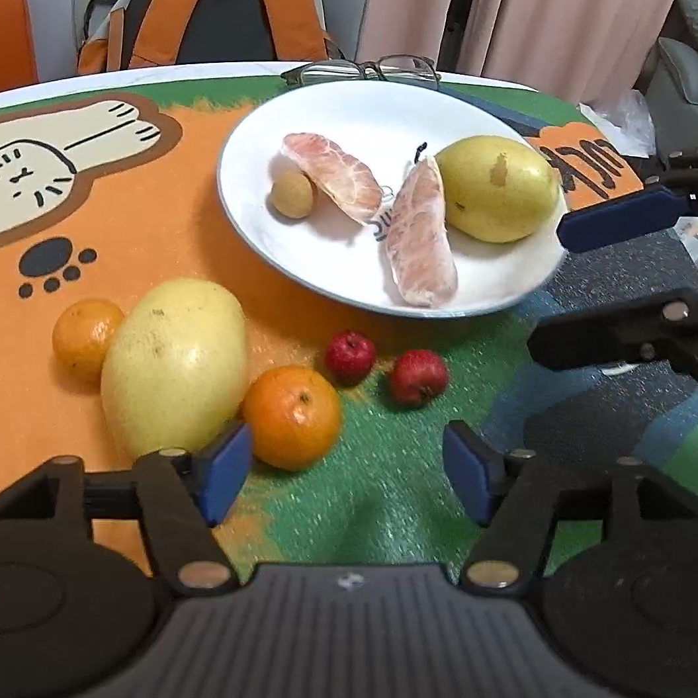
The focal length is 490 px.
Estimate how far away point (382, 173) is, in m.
0.32
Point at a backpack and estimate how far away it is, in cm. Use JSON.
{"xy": [222, 5], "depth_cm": 54.8}
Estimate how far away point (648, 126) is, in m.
1.54
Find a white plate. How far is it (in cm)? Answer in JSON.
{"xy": [354, 137], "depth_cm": 32.4}
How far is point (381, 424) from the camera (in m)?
0.22
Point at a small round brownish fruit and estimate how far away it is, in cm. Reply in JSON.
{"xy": [293, 192], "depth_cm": 26.6}
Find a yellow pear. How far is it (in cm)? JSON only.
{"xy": [497, 187], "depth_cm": 24.5}
